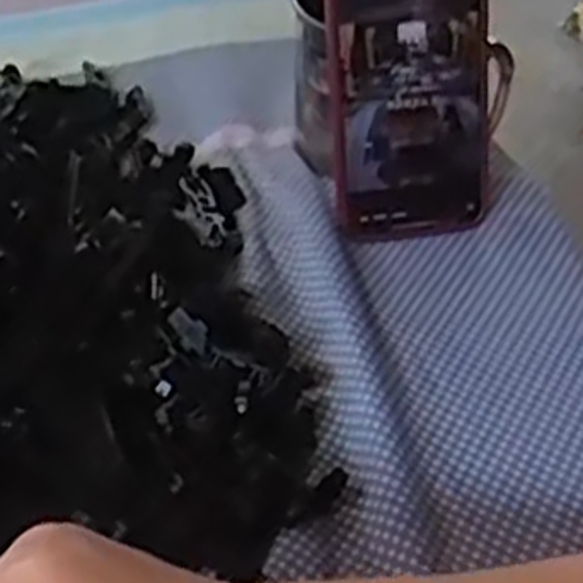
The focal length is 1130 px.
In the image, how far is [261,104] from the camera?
26.25 inches

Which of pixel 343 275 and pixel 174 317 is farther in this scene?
pixel 343 275

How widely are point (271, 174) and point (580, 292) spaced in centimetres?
17.6

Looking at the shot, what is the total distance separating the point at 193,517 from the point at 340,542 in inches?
2.22

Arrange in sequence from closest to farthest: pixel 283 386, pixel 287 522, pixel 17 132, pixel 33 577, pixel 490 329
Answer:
1. pixel 33 577
2. pixel 287 522
3. pixel 283 386
4. pixel 490 329
5. pixel 17 132

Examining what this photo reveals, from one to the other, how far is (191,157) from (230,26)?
0.543 feet

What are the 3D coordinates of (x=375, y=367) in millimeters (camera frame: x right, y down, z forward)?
(36, 33, 484)

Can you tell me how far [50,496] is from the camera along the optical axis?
0.403 meters

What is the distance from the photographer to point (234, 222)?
575 mm

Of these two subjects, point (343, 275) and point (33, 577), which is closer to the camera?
point (33, 577)

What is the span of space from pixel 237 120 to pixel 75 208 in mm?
151

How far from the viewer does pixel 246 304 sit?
520 millimetres

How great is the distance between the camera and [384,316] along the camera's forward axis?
51.6 cm

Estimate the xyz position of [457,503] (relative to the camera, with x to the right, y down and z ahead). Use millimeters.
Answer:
(65, 83, 433)

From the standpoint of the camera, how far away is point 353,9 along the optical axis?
21.12 inches

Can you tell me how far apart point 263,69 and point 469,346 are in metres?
0.267

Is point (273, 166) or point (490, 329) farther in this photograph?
point (273, 166)

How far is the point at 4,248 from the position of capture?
47.0cm

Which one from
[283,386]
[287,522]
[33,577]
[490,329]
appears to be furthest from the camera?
[490,329]

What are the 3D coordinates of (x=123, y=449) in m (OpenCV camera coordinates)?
(-0.063, 0.059, 0.421)

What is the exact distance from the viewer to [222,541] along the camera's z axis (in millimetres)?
402

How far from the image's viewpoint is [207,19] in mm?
738

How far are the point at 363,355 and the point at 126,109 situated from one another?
0.250 metres
